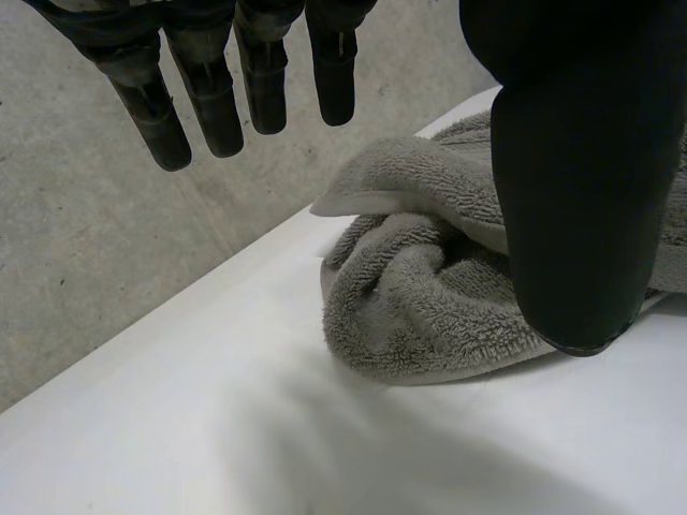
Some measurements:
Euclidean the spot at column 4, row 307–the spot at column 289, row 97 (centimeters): 51
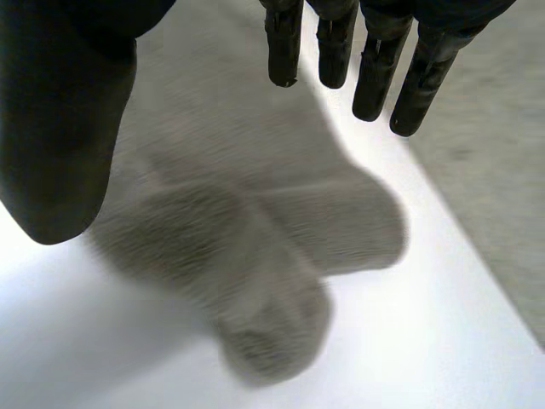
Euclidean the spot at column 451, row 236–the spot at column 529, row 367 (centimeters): 22
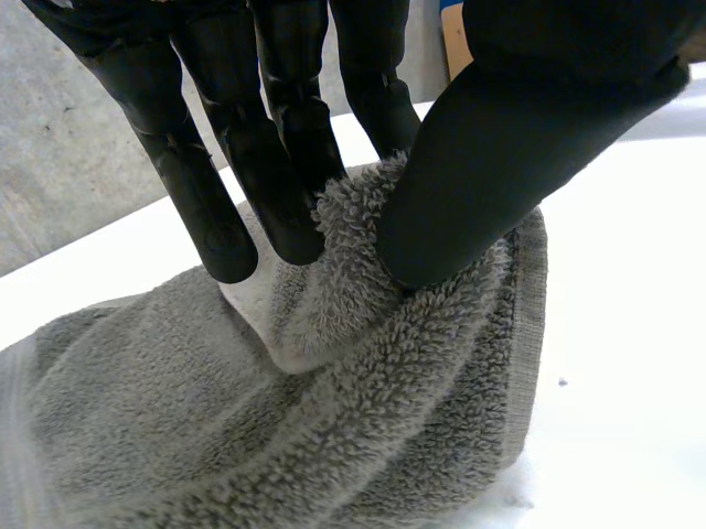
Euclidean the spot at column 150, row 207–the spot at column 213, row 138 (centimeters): 18
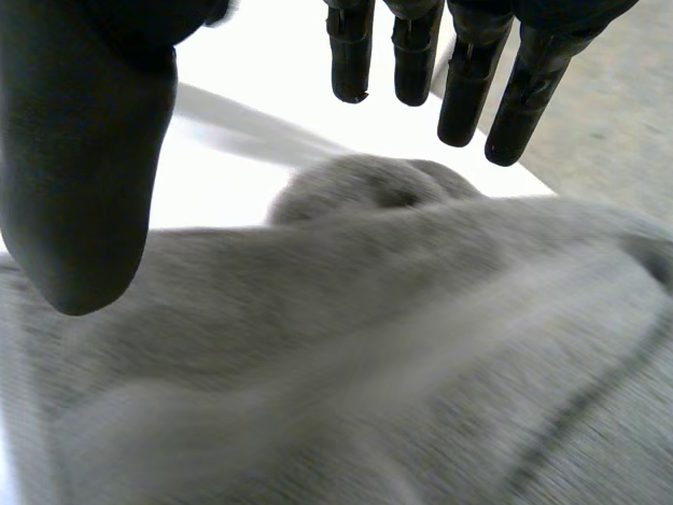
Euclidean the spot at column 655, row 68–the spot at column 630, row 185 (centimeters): 16
